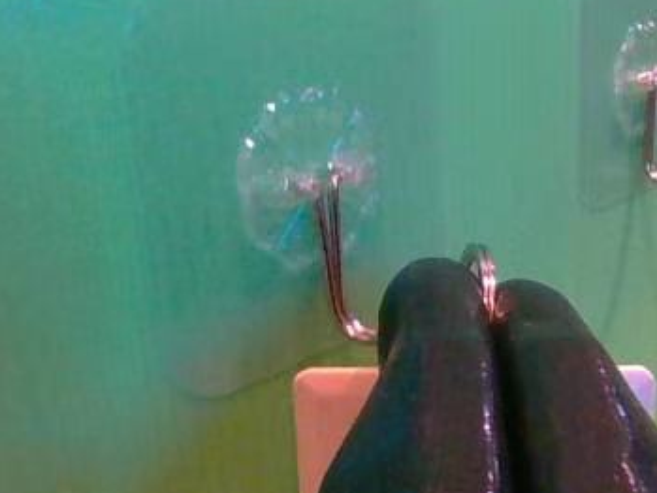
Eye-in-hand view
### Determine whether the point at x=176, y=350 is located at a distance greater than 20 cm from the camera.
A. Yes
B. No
B

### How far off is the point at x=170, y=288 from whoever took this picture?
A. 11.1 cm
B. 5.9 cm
A

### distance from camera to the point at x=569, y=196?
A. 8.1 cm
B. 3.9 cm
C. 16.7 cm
C

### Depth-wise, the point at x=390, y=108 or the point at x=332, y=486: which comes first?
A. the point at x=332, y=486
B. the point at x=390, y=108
A

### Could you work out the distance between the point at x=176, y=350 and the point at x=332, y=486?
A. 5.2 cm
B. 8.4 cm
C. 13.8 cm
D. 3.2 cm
A

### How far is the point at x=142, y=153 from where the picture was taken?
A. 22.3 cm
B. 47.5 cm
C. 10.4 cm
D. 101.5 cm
C

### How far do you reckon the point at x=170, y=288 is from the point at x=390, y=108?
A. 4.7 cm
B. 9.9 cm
A

